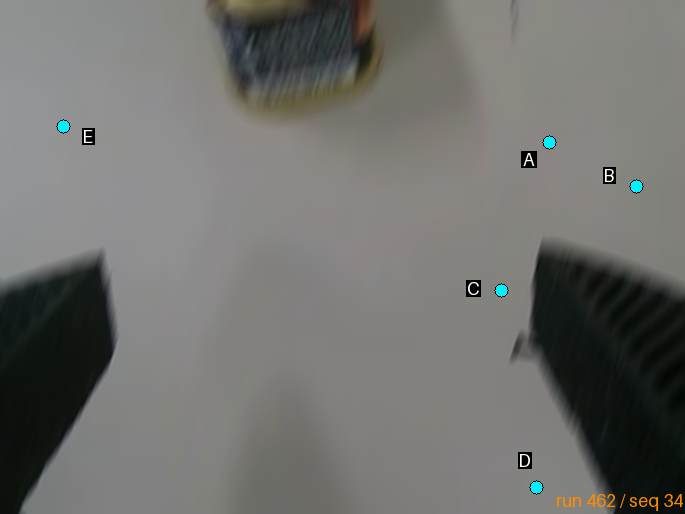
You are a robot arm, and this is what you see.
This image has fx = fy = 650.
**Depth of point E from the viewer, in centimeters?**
Around 23.8 cm.

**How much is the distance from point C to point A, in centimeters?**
Around 5.9 cm.

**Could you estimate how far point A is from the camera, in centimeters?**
Around 22.6 cm.

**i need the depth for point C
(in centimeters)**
Around 20.7 cm.

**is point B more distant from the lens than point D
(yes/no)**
Yes.

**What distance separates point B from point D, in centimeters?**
Around 10.7 cm.

